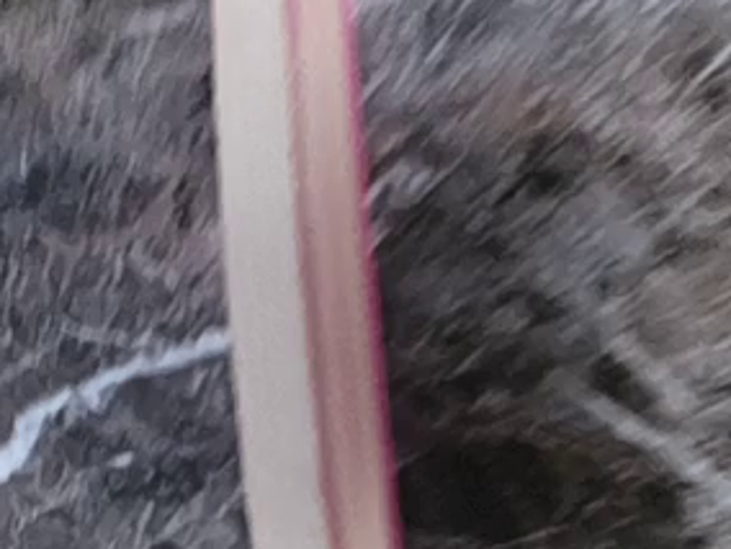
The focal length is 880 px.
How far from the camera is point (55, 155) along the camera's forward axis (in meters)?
0.19

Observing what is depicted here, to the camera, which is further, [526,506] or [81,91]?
[81,91]

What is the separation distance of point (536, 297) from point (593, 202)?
0.02 meters

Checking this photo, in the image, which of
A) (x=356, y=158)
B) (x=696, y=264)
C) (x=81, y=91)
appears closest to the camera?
(x=696, y=264)

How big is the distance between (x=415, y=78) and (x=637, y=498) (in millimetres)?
86

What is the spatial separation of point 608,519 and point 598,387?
23mm

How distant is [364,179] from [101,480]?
0.272 ft

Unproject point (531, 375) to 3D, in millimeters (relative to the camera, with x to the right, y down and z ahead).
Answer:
(29, 17, 151)

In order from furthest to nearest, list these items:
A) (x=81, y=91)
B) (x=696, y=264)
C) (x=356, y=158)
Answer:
(x=81, y=91), (x=356, y=158), (x=696, y=264)

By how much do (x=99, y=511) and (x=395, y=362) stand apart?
0.239 ft

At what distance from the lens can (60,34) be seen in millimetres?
188

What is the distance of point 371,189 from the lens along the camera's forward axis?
0.533ft

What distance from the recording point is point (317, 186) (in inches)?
6.47

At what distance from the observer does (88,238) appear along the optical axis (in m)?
0.18

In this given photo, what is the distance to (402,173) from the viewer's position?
161 millimetres

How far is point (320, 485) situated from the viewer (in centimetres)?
15.4

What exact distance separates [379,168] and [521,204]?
2.7 centimetres

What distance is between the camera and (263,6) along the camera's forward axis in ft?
0.56

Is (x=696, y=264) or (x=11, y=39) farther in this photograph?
(x=11, y=39)

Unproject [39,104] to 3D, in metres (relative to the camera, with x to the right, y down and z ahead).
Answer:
(-0.074, -0.038, 0.189)

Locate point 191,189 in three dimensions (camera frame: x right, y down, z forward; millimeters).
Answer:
(-35, -17, 174)

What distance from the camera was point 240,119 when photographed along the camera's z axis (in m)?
0.17
